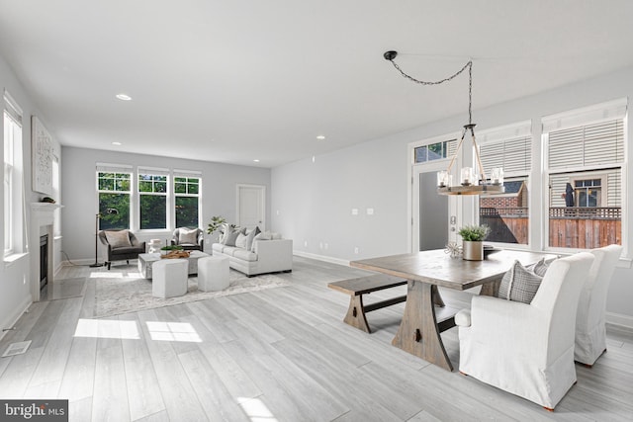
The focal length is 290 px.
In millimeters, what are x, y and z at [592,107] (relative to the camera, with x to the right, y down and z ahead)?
(3221, -1210, 3430)

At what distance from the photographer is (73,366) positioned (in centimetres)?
229

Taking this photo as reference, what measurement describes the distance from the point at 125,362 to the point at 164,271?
1.81 metres

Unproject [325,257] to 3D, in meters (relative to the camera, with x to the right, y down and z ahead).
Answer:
(0.24, 1.17, 7.41)

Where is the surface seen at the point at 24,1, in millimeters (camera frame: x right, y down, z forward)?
(-2120, -1521, 2135)

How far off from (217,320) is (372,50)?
3243mm

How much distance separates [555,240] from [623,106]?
65.4 inches

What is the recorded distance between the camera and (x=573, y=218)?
3.67 metres

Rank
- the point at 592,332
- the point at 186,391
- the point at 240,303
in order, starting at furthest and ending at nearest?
the point at 240,303
the point at 592,332
the point at 186,391

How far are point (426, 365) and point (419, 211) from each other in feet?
10.9

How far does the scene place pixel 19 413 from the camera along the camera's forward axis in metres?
1.76

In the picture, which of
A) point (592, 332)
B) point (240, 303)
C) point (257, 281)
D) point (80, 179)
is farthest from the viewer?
point (80, 179)

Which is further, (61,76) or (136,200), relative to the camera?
(136,200)

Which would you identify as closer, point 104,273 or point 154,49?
point 154,49

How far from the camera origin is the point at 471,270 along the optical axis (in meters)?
2.46

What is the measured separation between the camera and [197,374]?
2.21 metres

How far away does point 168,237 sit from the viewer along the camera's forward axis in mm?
7934

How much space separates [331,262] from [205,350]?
15.5 ft

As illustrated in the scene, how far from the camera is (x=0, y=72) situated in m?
2.86

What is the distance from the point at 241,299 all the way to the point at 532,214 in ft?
13.4

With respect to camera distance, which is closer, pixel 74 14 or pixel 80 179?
pixel 74 14

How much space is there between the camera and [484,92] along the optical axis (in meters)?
3.79

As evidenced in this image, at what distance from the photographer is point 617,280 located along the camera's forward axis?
10.6 ft
